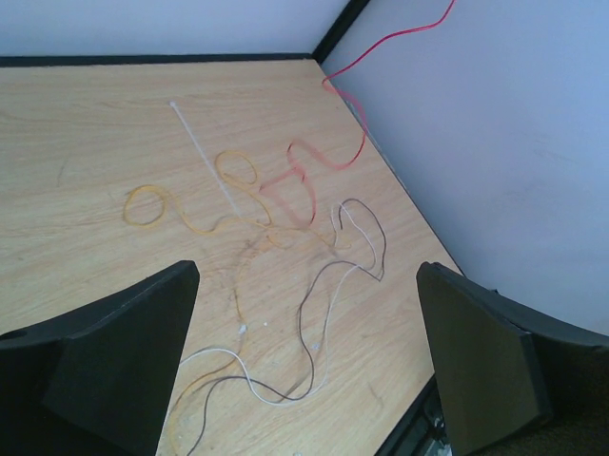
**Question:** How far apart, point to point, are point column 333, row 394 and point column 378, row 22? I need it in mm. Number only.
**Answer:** 795

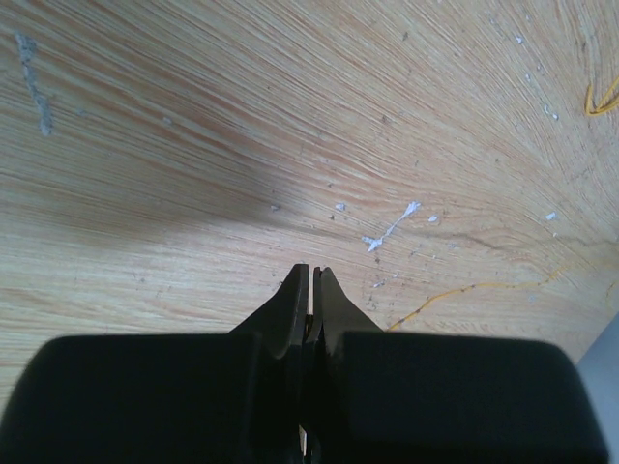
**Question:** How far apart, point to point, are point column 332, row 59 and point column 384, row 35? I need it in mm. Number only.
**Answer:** 26

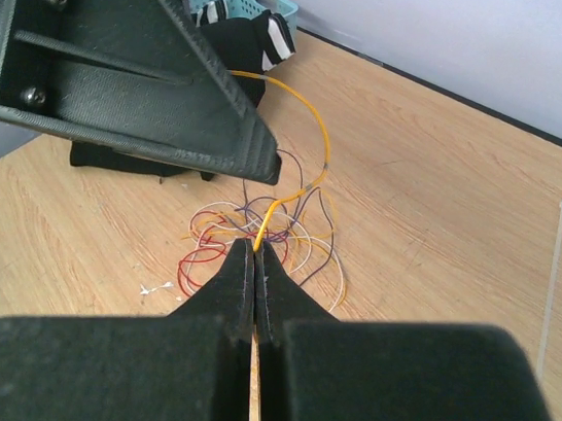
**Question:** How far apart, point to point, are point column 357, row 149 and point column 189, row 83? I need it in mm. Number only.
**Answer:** 482

